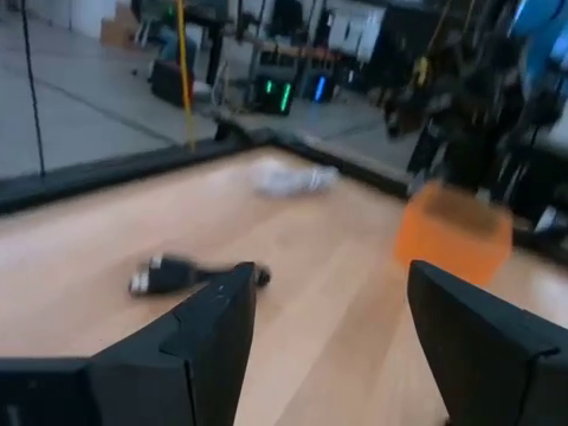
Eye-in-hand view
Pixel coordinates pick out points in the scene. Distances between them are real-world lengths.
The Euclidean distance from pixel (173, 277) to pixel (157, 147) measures 2770mm.
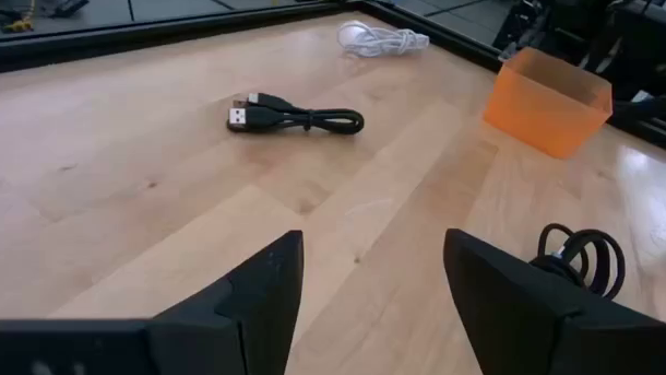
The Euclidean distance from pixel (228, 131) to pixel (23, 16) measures 2574mm.
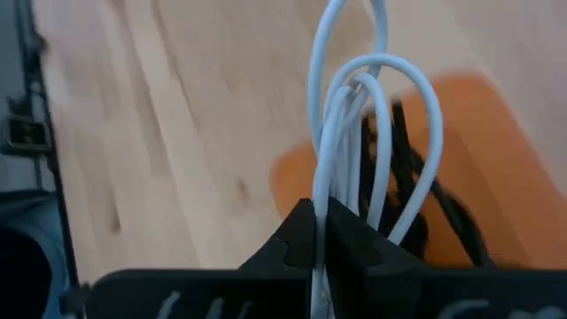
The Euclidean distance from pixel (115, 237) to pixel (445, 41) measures 375mm.
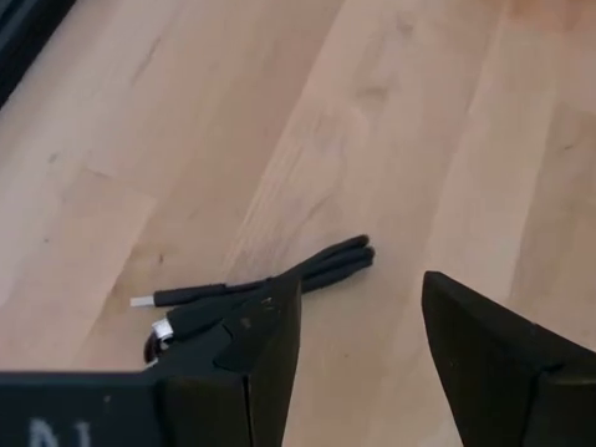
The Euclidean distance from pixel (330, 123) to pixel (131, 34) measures 138mm.
